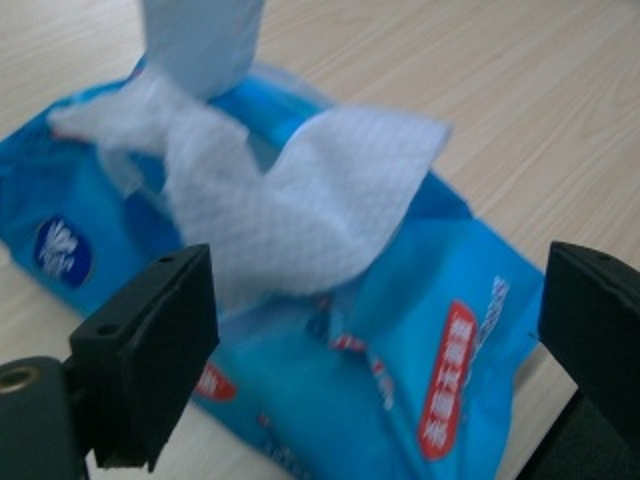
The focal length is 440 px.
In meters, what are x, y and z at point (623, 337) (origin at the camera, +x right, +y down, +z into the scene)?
(0.050, 0.016, 0.069)

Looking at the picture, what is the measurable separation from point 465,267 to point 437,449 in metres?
0.06

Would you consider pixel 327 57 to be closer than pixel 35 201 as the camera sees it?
No

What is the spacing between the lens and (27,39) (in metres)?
0.29

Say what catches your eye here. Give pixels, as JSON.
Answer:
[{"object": "white wipe", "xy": [299, 205]}]

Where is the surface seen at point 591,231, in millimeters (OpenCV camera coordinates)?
(143, -5, 223)

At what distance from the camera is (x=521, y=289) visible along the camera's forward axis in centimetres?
15.9

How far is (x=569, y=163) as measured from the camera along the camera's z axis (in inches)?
9.67

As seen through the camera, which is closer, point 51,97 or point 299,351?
point 299,351

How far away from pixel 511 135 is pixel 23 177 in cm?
24.9

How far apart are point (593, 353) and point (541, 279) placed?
93mm

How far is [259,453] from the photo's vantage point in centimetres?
16.7

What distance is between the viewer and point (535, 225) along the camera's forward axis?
22.4 cm

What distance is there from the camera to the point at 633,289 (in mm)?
70

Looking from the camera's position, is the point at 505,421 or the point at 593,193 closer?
the point at 505,421

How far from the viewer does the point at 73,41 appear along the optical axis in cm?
29.0

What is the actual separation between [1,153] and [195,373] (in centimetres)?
15.1

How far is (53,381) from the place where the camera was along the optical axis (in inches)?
2.42
